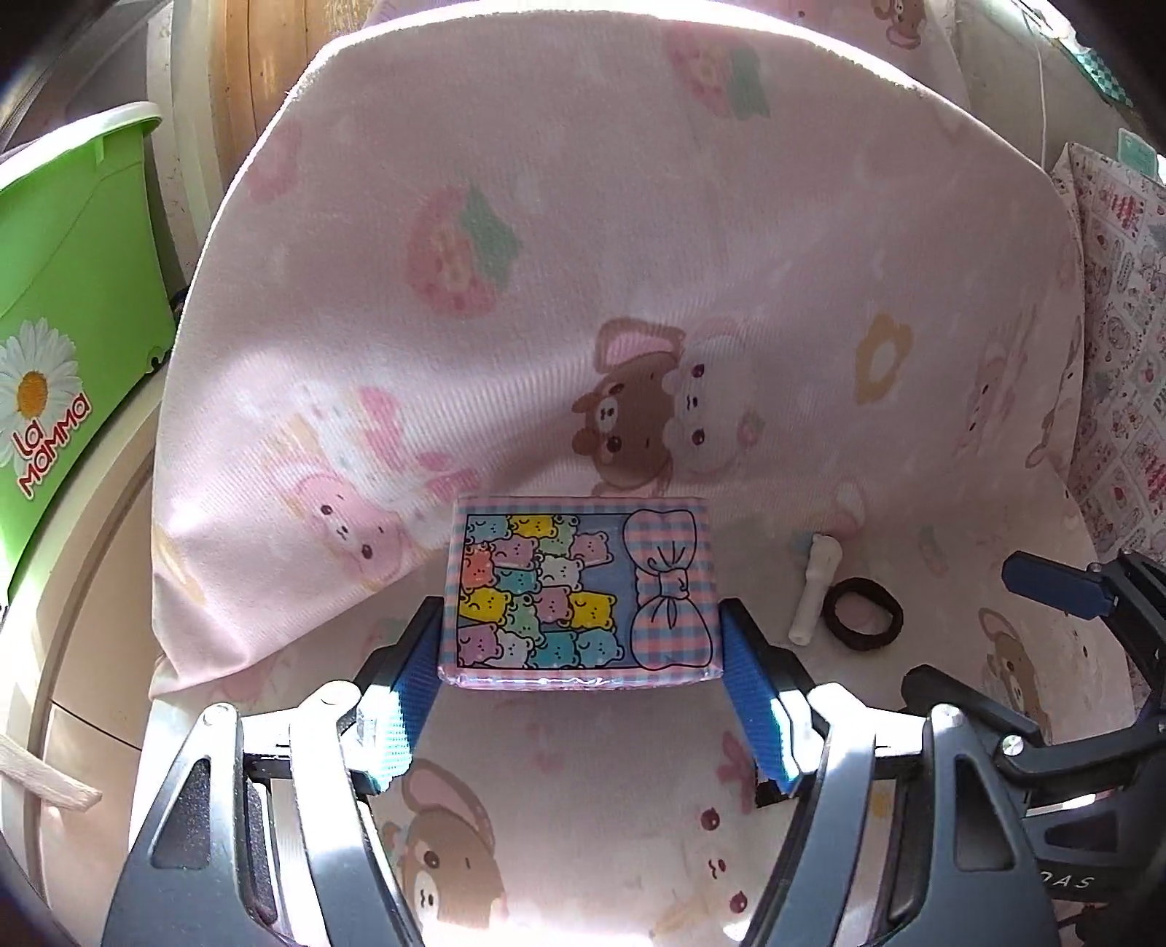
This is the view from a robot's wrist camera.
The span of the small bear-print box from edge to edge is 6.9 cm.
From where the picture was taken, the small bear-print box is about 10.9 cm away.
